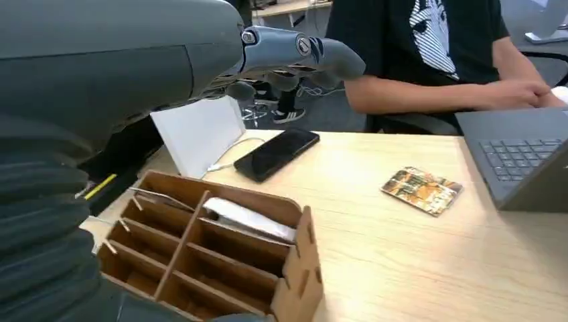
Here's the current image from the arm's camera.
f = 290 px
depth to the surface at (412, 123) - 0.597 m
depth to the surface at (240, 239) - 0.242 m
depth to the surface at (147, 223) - 0.314 m
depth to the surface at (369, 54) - 0.567 m
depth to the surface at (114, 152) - 0.538 m
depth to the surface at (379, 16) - 0.534 m
